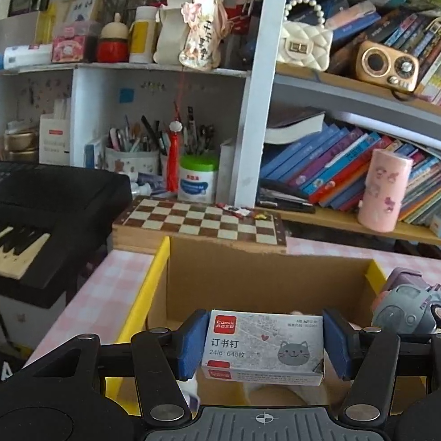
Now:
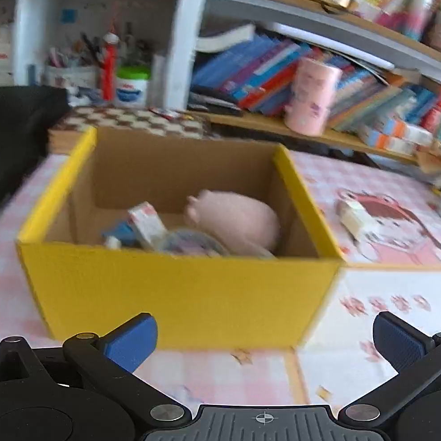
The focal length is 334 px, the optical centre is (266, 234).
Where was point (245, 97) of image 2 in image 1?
[315, 192]
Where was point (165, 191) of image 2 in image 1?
[246, 307]
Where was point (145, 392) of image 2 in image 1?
on the gripper
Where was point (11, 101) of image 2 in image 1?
[68, 184]
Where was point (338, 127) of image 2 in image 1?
[409, 220]
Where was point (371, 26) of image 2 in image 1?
[437, 110]
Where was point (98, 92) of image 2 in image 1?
[160, 180]
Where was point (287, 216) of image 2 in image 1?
hidden
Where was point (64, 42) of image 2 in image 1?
[123, 123]
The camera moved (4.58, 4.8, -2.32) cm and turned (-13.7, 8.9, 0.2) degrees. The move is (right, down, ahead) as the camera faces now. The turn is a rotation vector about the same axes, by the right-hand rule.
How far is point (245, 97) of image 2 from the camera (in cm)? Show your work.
In image 1: (315, 192)
Lens distortion: too large to triangulate
Depth ≈ 71.8 cm
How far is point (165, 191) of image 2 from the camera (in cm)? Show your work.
In image 1: (246, 307)
Lens distortion: too large to triangulate
Depth ≈ 41.0 cm
